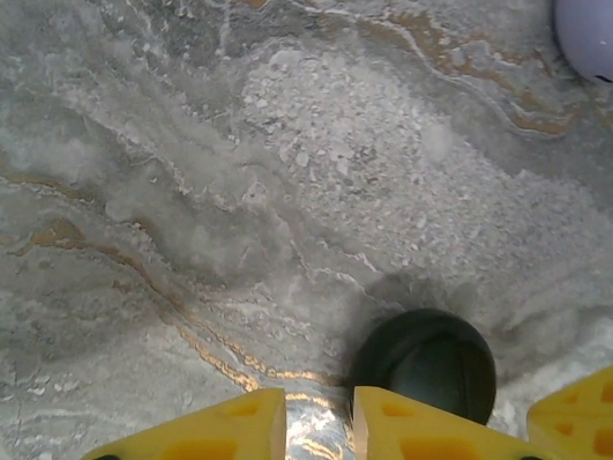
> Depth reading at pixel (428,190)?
Roughly 5.8 inches
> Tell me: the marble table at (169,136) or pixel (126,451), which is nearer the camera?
Pixel (126,451)
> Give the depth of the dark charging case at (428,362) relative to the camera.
Roughly 5.1 inches
